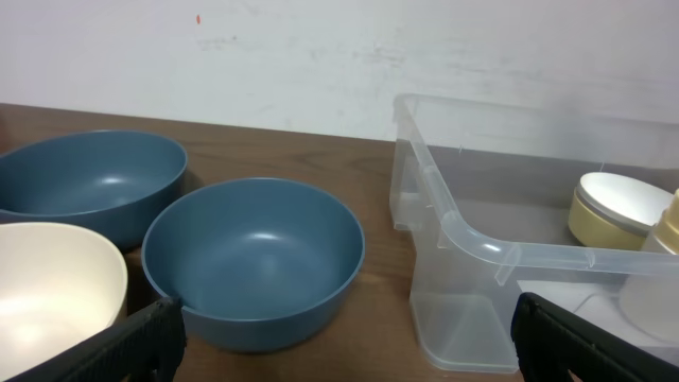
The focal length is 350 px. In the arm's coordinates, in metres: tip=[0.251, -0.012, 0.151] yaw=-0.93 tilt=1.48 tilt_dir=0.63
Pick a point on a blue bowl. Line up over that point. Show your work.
Blue bowl: pixel (253, 249)
Spot straight below the gripper: below the image
Offset right in the image ≈ -0.067 m
Offset up in the image ≈ 0.197 m
Image right, in the arm's axes = (cos(yaw), sin(yaw)) = (cos(-0.93), sin(-0.93)) = (0.598, -0.802)
Image up, in the arm's axes = (-sin(yaw), cos(yaw)) = (0.802, 0.598)
Move = offset right * image right + offset up * image up = -0.067 * (0.598, -0.802) + 0.197 * (0.802, 0.598) = (0.118, 0.172) m
New position = tip + move = (0.251, -0.012) + (0.118, 0.172) = (0.369, 0.160) m
Length of the move = sqrt(0.118^2 + 0.172^2) = 0.209 m
Already lined up (within 0.02 m)? 0.209 >= 0.02, so no
